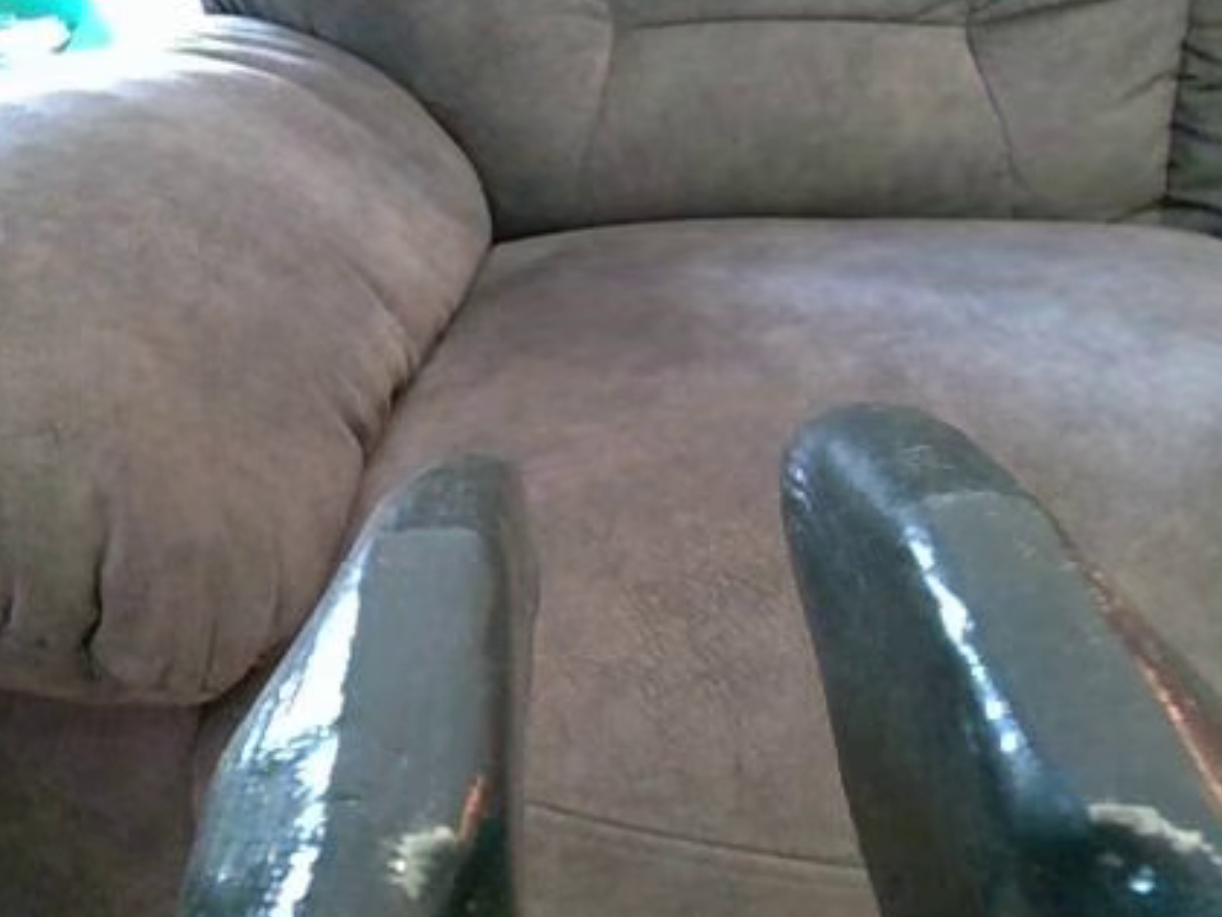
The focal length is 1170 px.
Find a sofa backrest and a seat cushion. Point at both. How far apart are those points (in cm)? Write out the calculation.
Sofa backrest: at (659, 18), depth ~ 75.0 cm
Seat cushion: at (1220, 420), depth ~ 45.3 cm
Offset across the image ~ 32.8 cm
Depth offset = 75.0 - 45.3 = 29.7 cm
Distance = sqrt(offset across the image**2 + depth offset**2) = sqrt(32.8**2 + 29.7**2) = 44.2 cm
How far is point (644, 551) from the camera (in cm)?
41.5
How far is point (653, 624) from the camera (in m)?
0.393
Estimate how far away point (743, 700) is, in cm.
37.6
